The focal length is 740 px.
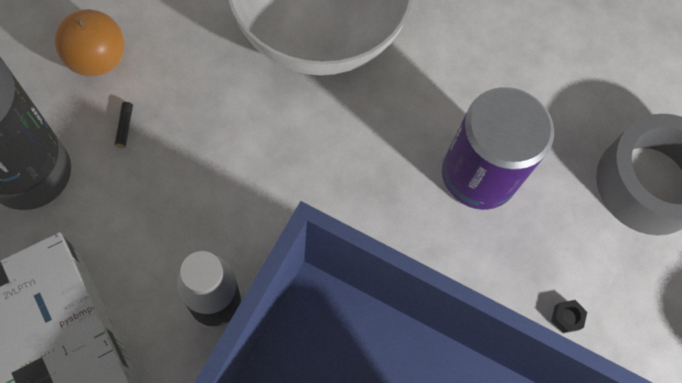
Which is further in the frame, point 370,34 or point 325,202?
point 370,34

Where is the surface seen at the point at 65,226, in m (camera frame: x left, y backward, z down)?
(0.247, -0.666, 0.032)

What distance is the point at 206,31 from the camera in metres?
0.75

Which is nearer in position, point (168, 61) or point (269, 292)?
point (269, 292)

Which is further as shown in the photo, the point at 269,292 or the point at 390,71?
the point at 390,71

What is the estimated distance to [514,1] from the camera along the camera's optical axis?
30.77 inches

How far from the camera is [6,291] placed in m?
0.58

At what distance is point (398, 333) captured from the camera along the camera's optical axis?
0.65m

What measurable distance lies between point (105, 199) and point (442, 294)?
1.062ft

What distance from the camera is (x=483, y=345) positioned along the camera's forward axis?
617mm

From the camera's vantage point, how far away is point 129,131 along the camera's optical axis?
0.70 metres

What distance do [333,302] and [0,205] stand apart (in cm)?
31.2

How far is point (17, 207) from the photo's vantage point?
661 millimetres

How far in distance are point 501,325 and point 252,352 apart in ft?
0.71

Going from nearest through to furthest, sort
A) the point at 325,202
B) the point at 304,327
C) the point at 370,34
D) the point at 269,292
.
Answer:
the point at 269,292 < the point at 304,327 < the point at 325,202 < the point at 370,34

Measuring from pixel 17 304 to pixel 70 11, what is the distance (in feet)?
1.04

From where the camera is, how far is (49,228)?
66.5cm

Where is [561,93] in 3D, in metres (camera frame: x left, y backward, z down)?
(-0.221, -0.746, -0.098)

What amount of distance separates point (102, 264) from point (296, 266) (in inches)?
6.87

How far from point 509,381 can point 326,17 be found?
394 mm

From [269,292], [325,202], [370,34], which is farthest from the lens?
[370,34]

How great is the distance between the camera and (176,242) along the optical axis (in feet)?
2.19

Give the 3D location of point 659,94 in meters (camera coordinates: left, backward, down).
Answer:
(-0.323, -0.753, -0.098)
